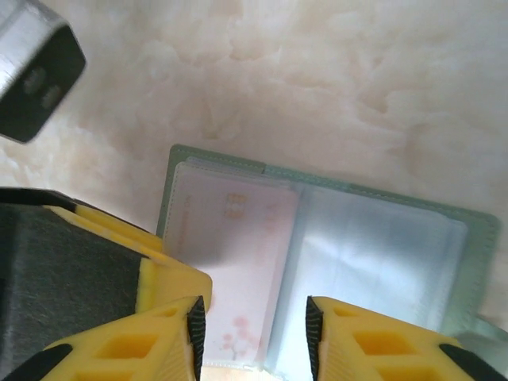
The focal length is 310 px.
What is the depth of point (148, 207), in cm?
19.5
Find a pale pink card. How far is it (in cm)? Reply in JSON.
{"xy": [231, 247], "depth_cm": 16.0}
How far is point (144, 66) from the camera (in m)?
0.20
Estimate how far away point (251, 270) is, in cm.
15.5
